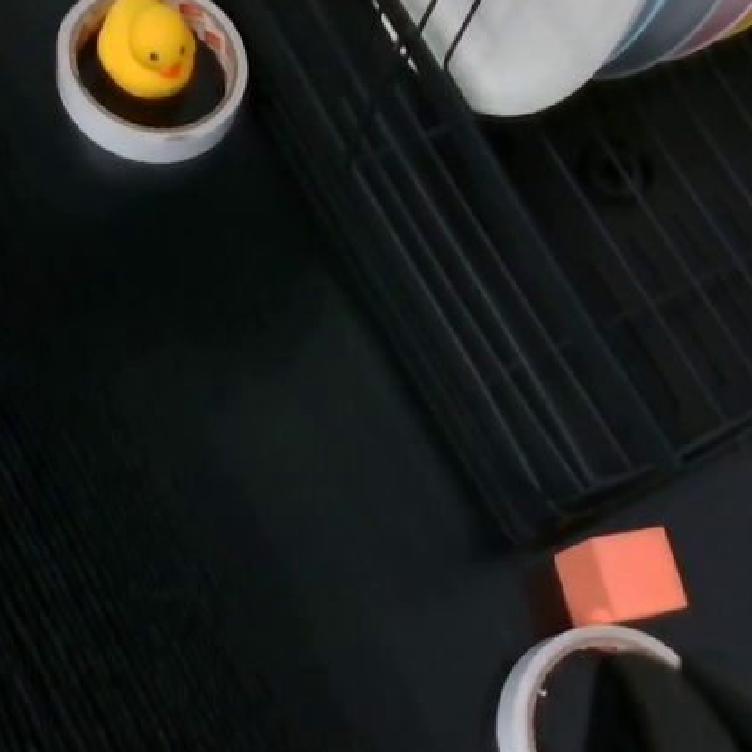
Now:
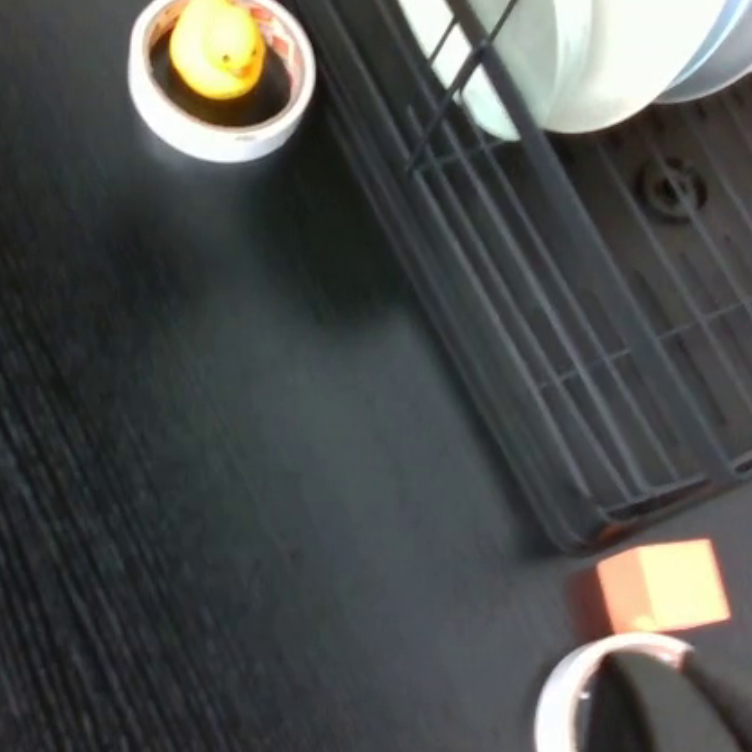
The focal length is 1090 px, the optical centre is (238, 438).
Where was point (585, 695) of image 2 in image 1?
[546, 693]
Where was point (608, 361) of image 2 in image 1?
[556, 350]
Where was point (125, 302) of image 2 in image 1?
[59, 314]
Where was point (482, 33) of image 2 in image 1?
[408, 23]
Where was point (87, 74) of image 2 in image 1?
[10, 80]
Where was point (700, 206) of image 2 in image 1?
[646, 186]
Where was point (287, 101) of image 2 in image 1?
[221, 98]
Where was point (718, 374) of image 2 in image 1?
[670, 357]
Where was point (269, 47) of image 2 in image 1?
[201, 43]
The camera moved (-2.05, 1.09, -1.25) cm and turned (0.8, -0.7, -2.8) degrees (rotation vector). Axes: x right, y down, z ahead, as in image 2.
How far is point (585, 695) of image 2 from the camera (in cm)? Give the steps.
Same point in image 1: (546, 693)
Lens distortion: small
Without the rotation = (546, 693) rotated by (-0.8, 0.7, 2.8) degrees = (548, 725)
Parallax in x = 548 - 585 = -37 px
Pixels from centre = 548 - 238 = 310 px
Depth = (focal length * move right - pixels from centre * move ahead) / parallax = (1090 * (-2.05) - 310 * (-1.25)) / (-37) = (-2234.5 - (-387.5)) / (-37) = -1847 / (-37) = 49.9 cm
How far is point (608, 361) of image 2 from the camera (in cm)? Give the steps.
Same point in image 1: (556, 350)
Lens distortion: small
Without the rotation = (556, 350) rotated by (-0.8, 0.7, 2.8) degrees = (574, 381)
Parallax in x = 574 - 608 = -34 px
Pixels from centre = 574 - 238 = 336 px
Depth = (focal length * move right - pixels from centre * move ahead) / parallax = (1090 * (-2.05) - 336 * (-1.25)) / (-34) = (-2234.5 - (-420)) / (-34) = -1814.5 / (-34) = 53.4 cm
